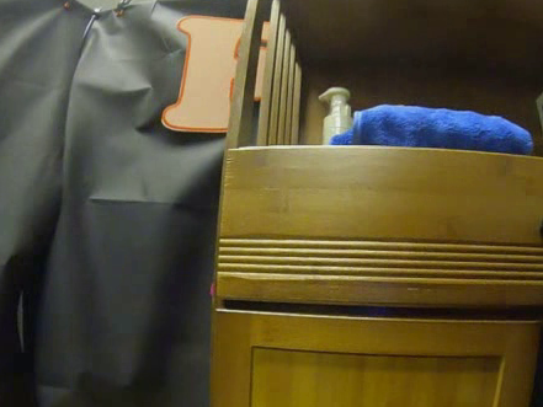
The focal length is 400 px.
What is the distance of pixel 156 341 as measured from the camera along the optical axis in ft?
1.973

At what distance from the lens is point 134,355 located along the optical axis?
1.895 feet

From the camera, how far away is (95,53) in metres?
0.780

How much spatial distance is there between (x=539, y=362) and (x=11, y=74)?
0.864 metres

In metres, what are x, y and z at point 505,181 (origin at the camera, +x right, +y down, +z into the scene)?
(0.190, -0.028, 0.283)

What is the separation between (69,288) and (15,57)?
493 millimetres

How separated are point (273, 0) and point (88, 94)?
41.4cm

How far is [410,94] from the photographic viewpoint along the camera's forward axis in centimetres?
72.5

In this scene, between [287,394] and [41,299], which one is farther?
[41,299]

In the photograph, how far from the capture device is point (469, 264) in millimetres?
270

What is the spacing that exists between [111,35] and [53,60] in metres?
0.197

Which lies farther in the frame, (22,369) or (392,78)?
(392,78)

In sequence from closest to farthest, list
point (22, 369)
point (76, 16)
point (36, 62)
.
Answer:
point (22, 369)
point (36, 62)
point (76, 16)

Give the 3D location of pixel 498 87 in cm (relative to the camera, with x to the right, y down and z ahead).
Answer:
(45.3, -29.1, 68.6)

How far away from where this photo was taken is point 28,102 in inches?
23.74

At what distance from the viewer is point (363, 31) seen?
67.0 centimetres

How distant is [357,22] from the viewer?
648 mm

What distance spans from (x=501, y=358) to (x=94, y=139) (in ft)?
2.413

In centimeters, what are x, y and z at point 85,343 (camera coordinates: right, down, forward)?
(-30.7, 24.5, 55.1)

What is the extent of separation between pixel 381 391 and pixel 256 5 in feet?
1.703

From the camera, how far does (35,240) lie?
0.546 meters

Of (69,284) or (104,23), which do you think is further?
(104,23)

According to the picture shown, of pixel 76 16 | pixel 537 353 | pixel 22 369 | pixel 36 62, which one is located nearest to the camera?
pixel 537 353
